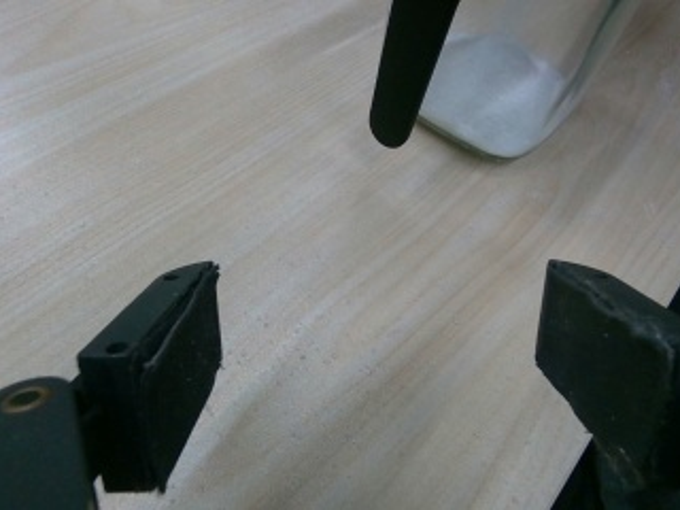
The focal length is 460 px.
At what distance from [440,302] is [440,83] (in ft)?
0.356

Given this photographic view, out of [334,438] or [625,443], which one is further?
[334,438]

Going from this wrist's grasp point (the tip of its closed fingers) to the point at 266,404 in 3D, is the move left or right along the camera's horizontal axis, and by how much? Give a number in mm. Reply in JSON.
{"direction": "left", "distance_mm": 30}

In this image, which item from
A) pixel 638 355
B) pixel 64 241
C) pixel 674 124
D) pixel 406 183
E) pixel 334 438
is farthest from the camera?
pixel 674 124

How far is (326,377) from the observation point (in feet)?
0.425

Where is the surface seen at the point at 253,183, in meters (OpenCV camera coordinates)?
(-0.031, -0.025, 0.165)

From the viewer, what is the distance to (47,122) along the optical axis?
0.173 meters

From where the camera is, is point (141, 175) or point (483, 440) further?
point (141, 175)

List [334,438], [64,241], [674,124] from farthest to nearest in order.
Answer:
1. [674,124]
2. [64,241]
3. [334,438]

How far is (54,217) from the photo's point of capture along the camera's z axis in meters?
0.151

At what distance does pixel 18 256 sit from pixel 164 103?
0.260 feet

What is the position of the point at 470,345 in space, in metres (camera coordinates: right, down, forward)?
(0.039, 0.027, 0.138)

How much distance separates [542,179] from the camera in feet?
0.581

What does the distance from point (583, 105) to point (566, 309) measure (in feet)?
0.506

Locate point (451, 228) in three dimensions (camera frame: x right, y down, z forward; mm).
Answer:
(39, -9, 161)

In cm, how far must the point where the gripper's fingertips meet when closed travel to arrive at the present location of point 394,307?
3.1

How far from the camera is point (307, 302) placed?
0.464 ft

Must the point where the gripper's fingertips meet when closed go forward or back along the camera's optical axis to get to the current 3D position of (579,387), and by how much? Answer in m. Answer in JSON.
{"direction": "back", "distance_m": 0.029}

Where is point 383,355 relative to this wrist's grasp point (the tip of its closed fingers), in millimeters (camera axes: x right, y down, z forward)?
(2, 22, 21)

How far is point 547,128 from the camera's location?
18.7cm

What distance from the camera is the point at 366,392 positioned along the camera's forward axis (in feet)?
0.420

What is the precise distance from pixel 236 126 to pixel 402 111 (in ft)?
0.234

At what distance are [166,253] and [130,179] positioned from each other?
0.116 feet

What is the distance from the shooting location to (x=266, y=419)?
0.401ft

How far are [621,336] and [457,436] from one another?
0.063 meters

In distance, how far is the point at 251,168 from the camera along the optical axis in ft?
0.553

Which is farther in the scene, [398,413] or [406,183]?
[406,183]
